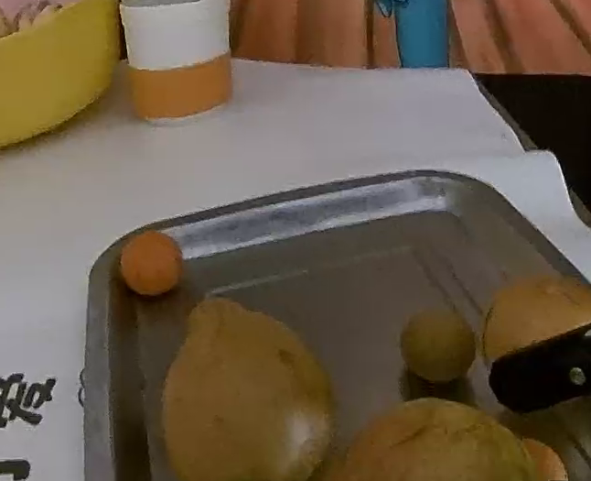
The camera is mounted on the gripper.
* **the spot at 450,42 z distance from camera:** 84.2 cm
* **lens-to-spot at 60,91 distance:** 47.4 cm
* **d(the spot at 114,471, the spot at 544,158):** 30.4 cm
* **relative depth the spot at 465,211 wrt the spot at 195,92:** -15.2 cm
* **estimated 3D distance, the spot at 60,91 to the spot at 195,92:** 10.1 cm
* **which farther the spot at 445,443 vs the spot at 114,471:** The spot at 114,471
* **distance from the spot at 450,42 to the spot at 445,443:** 79.0 cm
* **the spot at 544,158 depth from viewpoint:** 38.9 cm
